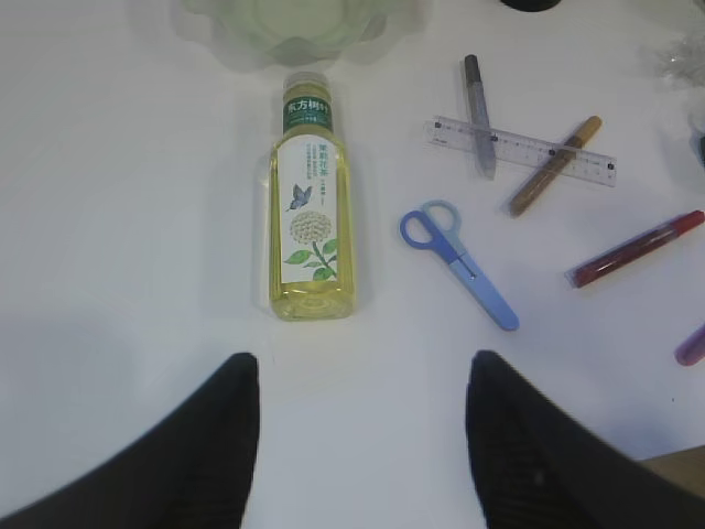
Depth check: which is nearer the camera, the bottle at pixel (x=313, y=209) or the surface at (x=447, y=53)?
The bottle at pixel (x=313, y=209).
Tell me how far it is between the bottle at pixel (x=313, y=209) and the plate at pixel (x=296, y=22).
0.247 m.
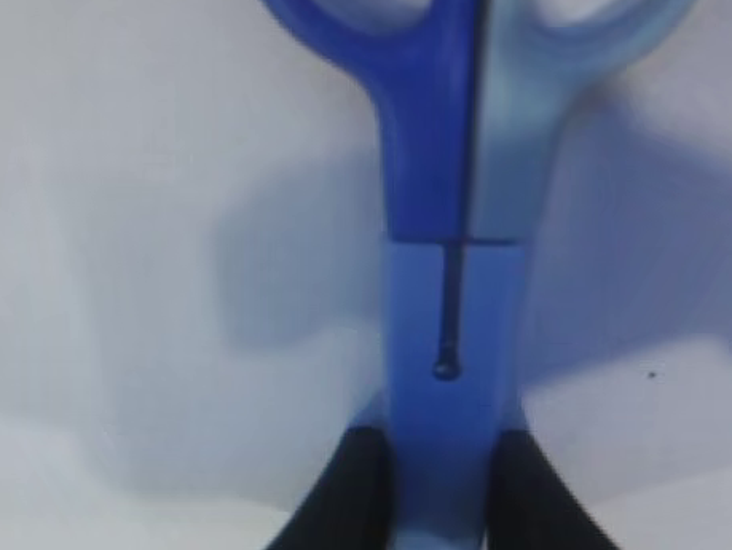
Depth check: which is nearer the camera, the blue scissors at pixel (x=453, y=133) or the surface at (x=217, y=538)?
The blue scissors at pixel (x=453, y=133).
Tell me how far it is between the surface at (x=206, y=399) and the surface at (x=702, y=243).
0.070 m.
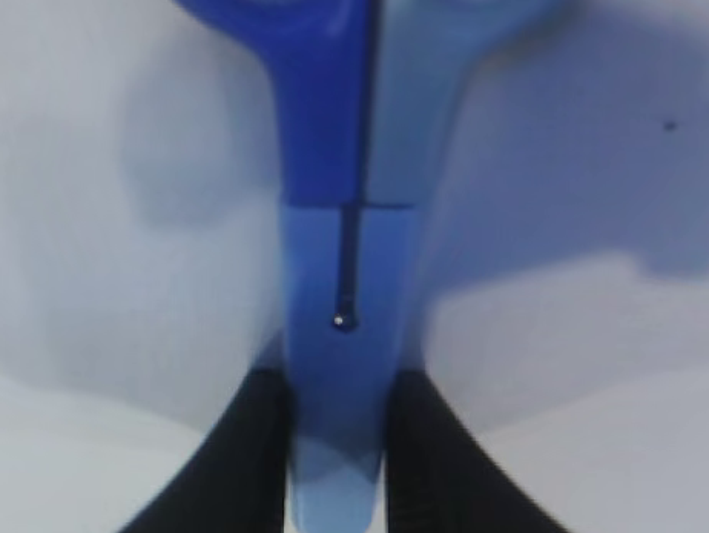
Depth check: which is nearer the camera, the blue scissors at pixel (x=361, y=114) or the surface at (x=433, y=395)?
The blue scissors at pixel (x=361, y=114).
Tell me how far it is between the blue scissors at pixel (x=361, y=114) and the surface at (x=129, y=134).
0.031 m.
